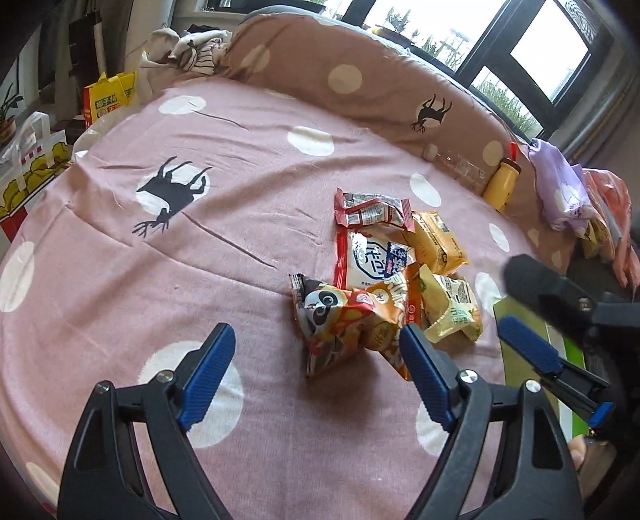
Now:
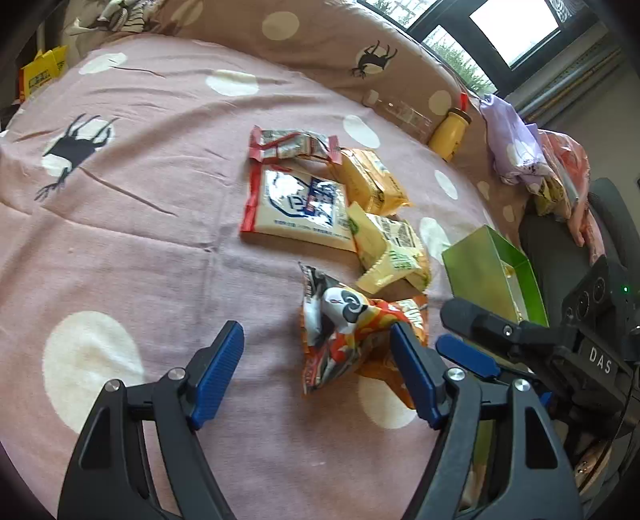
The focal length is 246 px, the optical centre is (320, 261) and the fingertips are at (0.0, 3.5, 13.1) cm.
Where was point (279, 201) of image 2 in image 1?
[364, 264]
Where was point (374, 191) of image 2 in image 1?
[439, 253]
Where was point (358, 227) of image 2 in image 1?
[426, 286]
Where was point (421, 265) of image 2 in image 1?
[474, 318]
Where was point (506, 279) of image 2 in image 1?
[547, 329]
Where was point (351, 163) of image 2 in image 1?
[421, 227]
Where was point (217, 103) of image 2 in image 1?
[302, 164]
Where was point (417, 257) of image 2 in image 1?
[472, 312]
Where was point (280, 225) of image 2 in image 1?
[366, 285]
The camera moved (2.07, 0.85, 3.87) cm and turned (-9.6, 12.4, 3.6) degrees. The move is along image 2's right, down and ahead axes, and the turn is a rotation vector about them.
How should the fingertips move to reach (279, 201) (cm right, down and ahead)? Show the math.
Match in image 1: (364, 264)
Lens distortion: small
With the camera's turn undone = (364, 264) rotated by (9.6, -12.4, -3.6) degrees = (309, 222)
Disparity in x = 309 − 279 = 30 px
Pixels from centre = 309 − 320 = -11 px
Depth = (focal length × move right − pixels from centre × move ahead) / disparity = (246 × 2.07 − (-11) × 3.87) / 30 = (509.22 − (-42.57)) / 30 = 551.79 / 30 = 18.4 cm
Right of the camera ≈ -3.2 cm
Down from the camera ≈ -4.7 cm
Offset = (right, down, depth) − fingertips = (-3.2, -4.7, 18.4) − (0.0, 3.5, 13.1) = (-3.2, -8.2, 5.3) cm
Between the fingers? no
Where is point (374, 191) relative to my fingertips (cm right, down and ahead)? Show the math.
Match in image 1: (439, 253)
Lens distortion: too large to triangulate
Estimated depth ≈ 22.0 cm
Right of the camera ≈ 5.0 cm
Down from the camera ≈ -6.5 cm
Offset = (right, down, depth) − fingertips = (5.0, -6.5, 22.0) − (0.0, 3.5, 13.1) = (5.0, -10.0, 8.9) cm
Between the fingers? no
